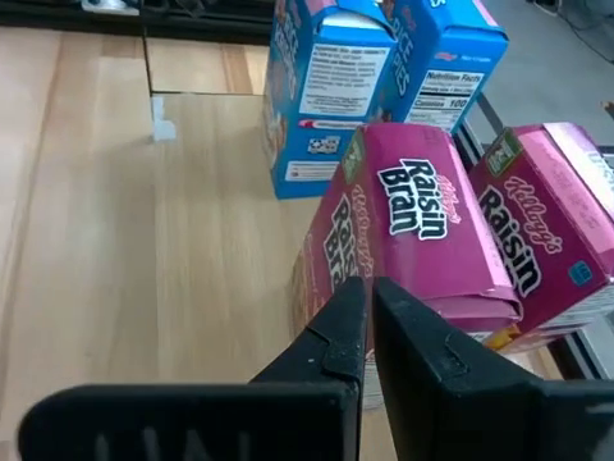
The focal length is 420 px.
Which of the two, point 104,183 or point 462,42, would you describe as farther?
point 104,183

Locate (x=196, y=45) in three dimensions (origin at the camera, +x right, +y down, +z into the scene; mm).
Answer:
(-110, -185, 421)

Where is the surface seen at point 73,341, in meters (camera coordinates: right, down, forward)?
(-0.133, 0.063, 0.247)

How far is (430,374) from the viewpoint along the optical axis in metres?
0.060

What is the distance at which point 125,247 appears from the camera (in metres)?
0.285

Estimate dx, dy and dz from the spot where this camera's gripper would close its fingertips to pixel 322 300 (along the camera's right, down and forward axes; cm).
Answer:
(-1.1, 1.1, 6.1)

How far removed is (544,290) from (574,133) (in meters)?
0.065

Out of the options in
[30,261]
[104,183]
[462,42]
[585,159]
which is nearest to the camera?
[585,159]

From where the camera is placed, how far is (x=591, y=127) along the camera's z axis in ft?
6.440

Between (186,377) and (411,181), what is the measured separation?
0.481ft

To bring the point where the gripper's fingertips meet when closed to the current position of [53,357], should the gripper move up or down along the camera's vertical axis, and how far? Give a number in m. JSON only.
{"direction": "down", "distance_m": 0.053}

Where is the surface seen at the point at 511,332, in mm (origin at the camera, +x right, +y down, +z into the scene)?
(87, 43, 172)

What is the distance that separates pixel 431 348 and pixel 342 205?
0.091m

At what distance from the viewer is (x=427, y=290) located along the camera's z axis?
111 millimetres

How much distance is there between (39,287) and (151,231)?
73 mm

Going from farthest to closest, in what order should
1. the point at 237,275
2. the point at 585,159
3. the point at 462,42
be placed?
the point at 237,275
the point at 462,42
the point at 585,159

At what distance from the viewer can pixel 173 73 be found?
39.0cm

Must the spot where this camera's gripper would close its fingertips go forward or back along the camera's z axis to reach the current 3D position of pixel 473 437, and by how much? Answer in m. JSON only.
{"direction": "back", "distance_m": 0.063}

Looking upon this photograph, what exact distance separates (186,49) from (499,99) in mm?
1916

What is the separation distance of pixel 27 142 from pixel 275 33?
0.208 m

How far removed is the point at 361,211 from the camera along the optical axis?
13.5 centimetres

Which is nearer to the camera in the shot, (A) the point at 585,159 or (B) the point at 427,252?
(B) the point at 427,252

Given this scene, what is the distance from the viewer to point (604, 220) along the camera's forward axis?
0.136 metres

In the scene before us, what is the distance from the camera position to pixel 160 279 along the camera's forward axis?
0.755 ft

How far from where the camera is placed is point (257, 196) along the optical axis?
0.272m

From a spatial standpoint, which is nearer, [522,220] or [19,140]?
[522,220]

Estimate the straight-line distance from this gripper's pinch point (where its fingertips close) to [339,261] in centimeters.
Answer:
4.5
